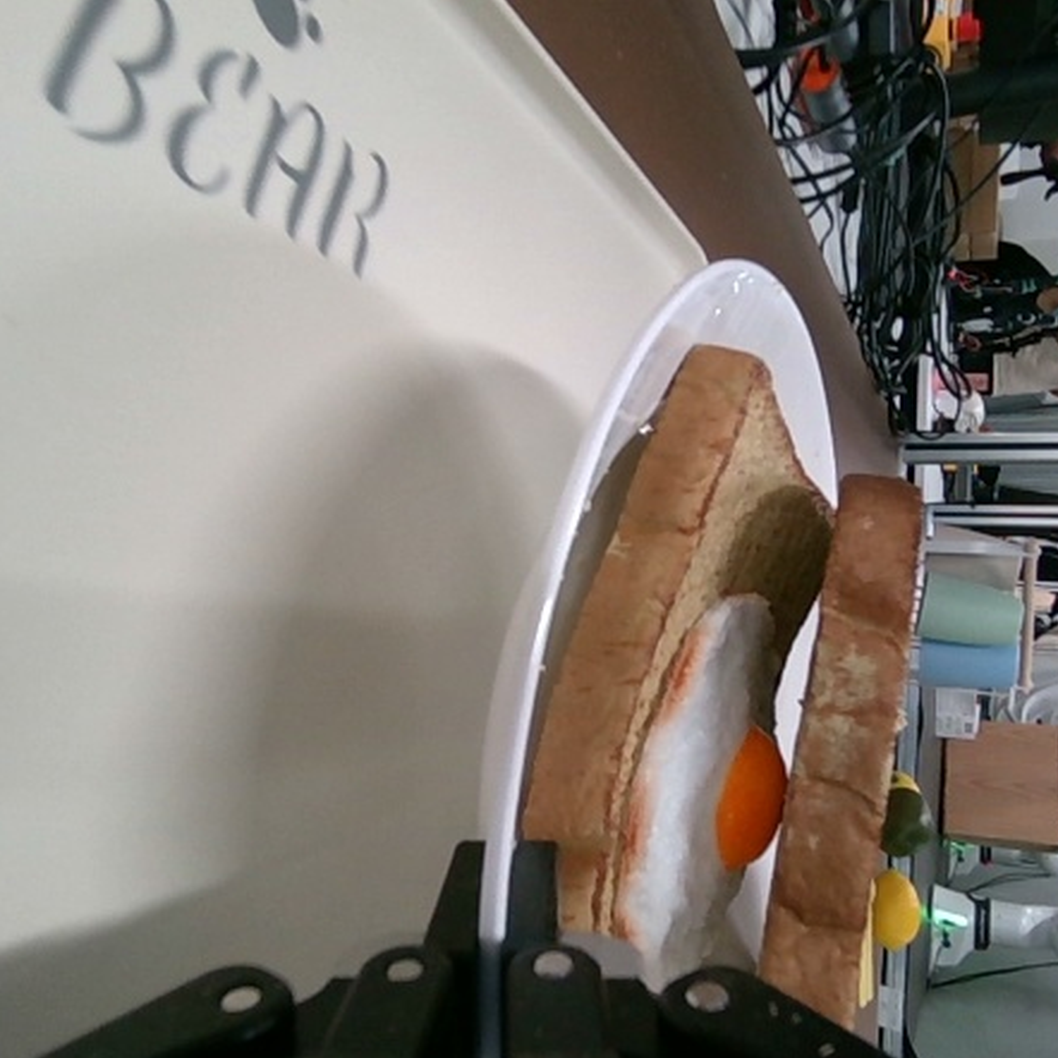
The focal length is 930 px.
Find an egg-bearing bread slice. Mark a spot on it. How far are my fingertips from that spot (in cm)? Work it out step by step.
Where the fingertips would meet: at (502, 895), depth: about 16.4 cm
Egg-bearing bread slice: at (843, 759), depth: about 17.4 cm
Forward = object depth - fingertip depth = 17.4 - 16.4 = 1.0 cm
Right of the fingertips: about 6.4 cm
Down from the fingertips: about -2.2 cm
Distance = sqrt(forward^2 + right^2 + down^2) = sqrt(1.0^2 + 6.4^2 + (-2.2)^2) = 6.8 cm
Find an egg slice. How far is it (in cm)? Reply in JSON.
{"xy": [709, 779], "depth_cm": 19.1}
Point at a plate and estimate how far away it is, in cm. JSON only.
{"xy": [731, 305], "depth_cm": 20.5}
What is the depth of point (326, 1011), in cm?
11.7
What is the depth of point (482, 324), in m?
0.246
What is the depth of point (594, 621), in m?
0.178
